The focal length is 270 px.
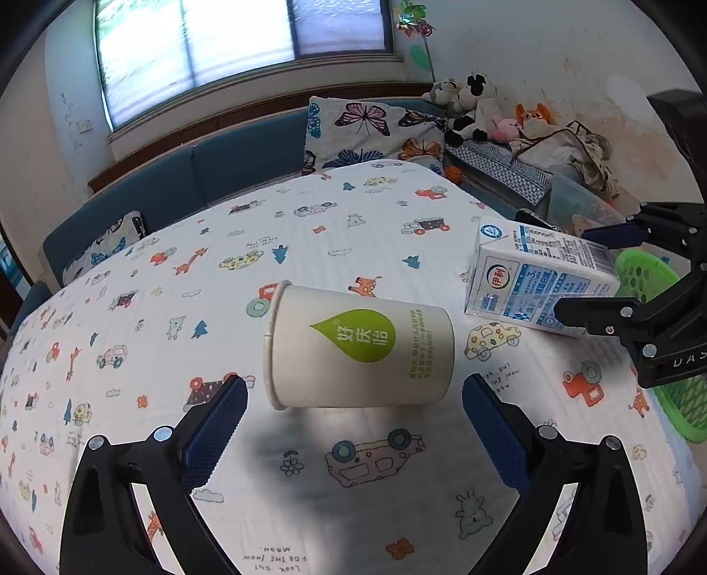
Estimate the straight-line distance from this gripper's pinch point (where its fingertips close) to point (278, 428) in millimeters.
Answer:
62

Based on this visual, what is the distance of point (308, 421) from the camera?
0.484ft

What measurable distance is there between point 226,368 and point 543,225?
0.86m

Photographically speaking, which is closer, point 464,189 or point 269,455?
point 269,455

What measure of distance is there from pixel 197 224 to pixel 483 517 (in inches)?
17.58

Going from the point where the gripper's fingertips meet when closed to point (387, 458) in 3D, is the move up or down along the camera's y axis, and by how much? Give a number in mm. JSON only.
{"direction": "down", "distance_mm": 50}

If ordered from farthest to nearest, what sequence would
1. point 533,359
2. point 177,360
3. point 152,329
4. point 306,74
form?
1. point 306,74
2. point 152,329
3. point 177,360
4. point 533,359

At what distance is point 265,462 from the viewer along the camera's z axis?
0.13m

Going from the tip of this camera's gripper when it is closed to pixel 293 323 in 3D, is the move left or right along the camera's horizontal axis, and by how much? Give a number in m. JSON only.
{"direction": "left", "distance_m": 0.024}

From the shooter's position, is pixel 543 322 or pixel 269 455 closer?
pixel 269 455

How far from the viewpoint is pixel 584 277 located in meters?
0.12

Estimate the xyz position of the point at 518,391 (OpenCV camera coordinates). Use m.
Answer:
(0.105, 0.057, 0.143)

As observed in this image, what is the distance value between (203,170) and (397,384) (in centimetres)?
114.4

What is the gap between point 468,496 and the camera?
0.349ft

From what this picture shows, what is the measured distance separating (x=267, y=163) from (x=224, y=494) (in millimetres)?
1101

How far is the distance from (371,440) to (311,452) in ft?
0.11

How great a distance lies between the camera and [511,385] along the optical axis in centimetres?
14.6

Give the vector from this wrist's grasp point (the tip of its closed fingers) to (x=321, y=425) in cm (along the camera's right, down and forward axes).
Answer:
(-1.8, 3.7, 1.5)

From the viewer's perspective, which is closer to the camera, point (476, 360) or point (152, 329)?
point (476, 360)

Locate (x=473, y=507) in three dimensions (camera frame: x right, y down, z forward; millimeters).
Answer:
(63, 108, 101)

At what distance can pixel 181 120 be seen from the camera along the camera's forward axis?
116.1cm

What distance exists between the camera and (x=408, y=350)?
114mm

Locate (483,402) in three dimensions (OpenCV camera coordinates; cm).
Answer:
(4.9, 3.8, 8.9)

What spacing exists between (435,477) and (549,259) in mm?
140

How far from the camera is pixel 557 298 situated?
0.468ft

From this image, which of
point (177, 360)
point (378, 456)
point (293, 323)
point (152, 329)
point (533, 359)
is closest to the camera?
point (293, 323)

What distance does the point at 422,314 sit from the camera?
125mm
